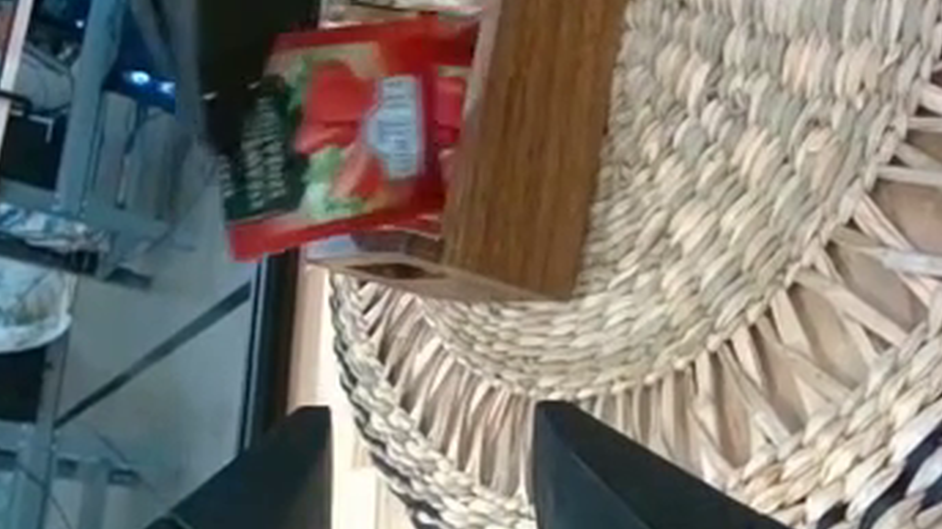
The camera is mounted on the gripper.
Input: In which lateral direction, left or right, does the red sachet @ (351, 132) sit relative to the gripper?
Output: left
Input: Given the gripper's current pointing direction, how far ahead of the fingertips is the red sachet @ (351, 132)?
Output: approximately 0.177 m
